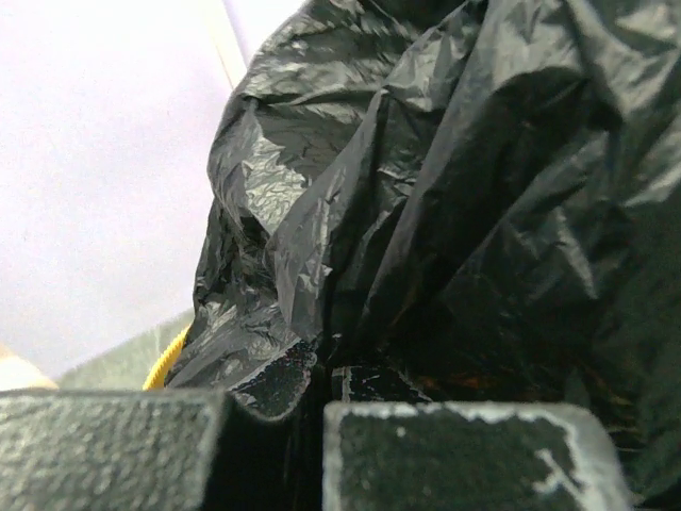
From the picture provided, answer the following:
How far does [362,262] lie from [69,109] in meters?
0.554

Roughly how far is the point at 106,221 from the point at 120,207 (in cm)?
2.7

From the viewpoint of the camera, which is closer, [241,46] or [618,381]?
[618,381]

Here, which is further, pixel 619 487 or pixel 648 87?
pixel 648 87

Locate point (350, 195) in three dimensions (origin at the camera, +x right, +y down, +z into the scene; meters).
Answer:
(0.002, -0.012, 0.093)

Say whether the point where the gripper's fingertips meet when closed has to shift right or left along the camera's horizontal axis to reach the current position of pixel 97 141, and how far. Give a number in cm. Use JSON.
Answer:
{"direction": "left", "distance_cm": 28.8}

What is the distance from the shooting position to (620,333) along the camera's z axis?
0.079 m

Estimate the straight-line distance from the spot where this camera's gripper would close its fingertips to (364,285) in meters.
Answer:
0.055

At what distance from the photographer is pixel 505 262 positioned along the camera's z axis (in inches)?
3.23

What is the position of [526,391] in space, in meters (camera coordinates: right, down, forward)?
(0.039, 0.028, 0.094)

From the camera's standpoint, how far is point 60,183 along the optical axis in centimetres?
55.9

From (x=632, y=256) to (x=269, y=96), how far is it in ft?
0.350

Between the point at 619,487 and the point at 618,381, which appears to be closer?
the point at 619,487

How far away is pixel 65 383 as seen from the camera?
26.32 inches

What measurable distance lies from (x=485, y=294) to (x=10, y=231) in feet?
2.099

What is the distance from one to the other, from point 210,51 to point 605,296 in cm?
57.8

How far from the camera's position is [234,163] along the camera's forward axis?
0.442 ft

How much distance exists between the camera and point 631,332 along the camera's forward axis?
3.10 inches

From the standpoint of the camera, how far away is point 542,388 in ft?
0.302

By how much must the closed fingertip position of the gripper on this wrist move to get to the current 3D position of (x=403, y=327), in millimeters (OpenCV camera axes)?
(14, -3, -51)

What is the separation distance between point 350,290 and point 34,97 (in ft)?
1.825

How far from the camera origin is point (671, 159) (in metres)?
0.067

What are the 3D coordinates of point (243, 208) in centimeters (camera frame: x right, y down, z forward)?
(-2.6, -1.3, 12.5)

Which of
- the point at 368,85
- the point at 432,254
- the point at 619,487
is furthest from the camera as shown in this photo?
the point at 368,85

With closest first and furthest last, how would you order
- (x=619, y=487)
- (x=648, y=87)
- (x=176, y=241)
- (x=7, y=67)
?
(x=619, y=487), (x=648, y=87), (x=7, y=67), (x=176, y=241)

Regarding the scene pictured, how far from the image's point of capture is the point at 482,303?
88 millimetres

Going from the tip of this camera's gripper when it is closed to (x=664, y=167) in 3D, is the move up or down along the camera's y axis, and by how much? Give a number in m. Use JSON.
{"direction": "up", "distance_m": 0.032}
